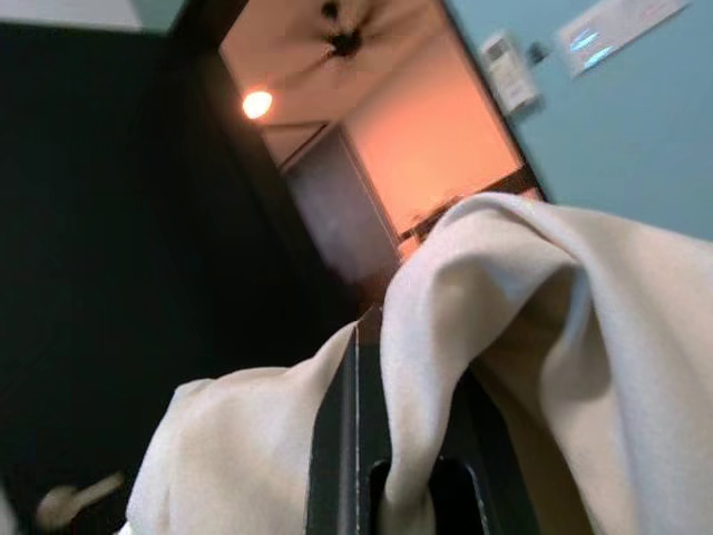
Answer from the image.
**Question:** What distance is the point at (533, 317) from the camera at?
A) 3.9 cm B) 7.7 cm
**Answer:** B)

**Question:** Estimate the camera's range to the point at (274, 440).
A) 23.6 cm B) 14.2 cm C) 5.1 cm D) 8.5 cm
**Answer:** D)

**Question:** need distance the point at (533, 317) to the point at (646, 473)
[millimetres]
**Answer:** 27 mm.

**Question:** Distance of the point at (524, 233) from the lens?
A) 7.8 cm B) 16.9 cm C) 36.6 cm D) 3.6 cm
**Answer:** A)

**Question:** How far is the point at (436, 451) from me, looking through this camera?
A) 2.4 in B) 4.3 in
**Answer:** A)

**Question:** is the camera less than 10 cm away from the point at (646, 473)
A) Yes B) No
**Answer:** A)

